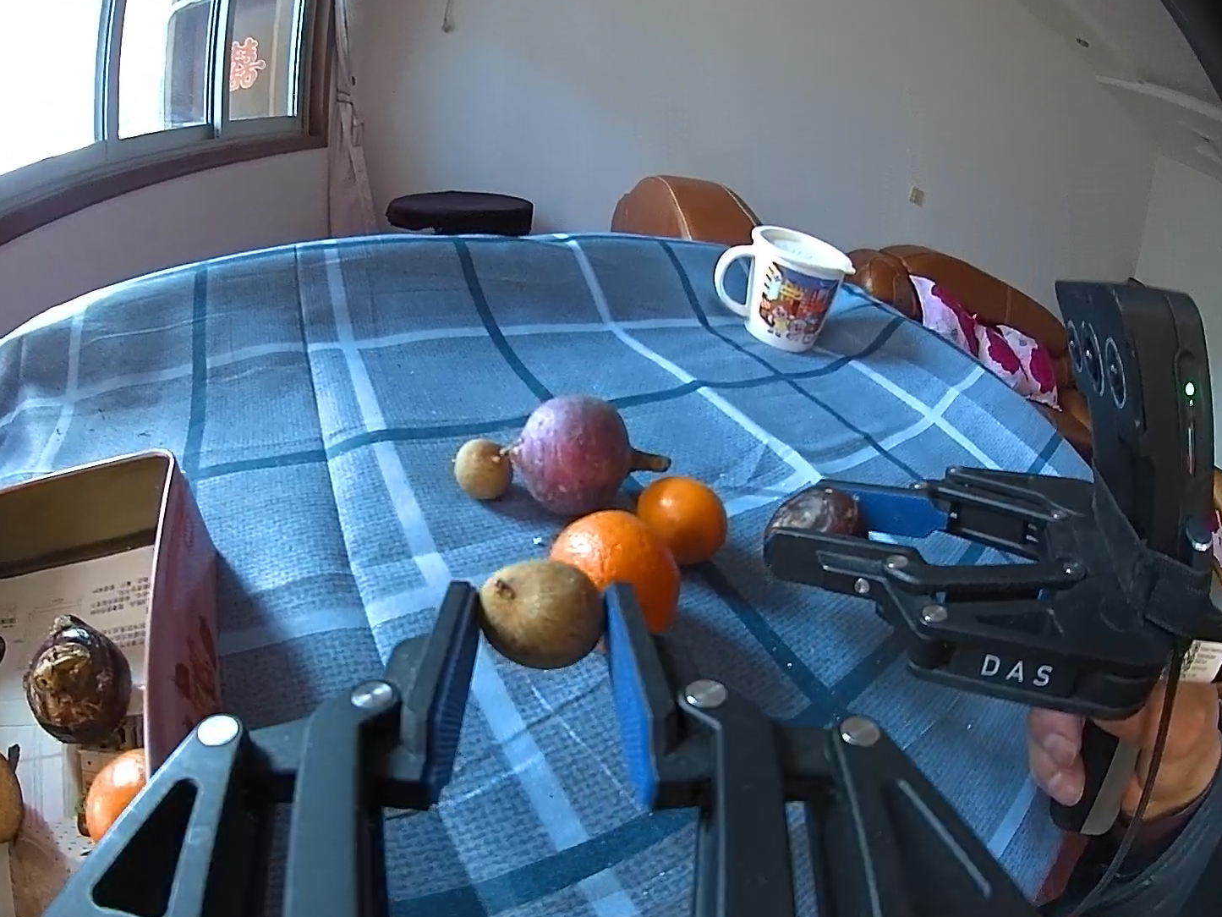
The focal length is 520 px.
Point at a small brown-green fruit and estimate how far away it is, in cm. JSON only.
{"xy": [542, 625], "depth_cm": 10.5}
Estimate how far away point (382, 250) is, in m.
0.36
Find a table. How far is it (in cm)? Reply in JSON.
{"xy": [386, 361], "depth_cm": 31.3}
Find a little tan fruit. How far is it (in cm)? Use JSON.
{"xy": [483, 469], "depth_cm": 22.0}
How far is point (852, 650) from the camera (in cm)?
17.3
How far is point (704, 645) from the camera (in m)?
0.17
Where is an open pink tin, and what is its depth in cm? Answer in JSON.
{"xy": [170, 564], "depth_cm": 12.7}
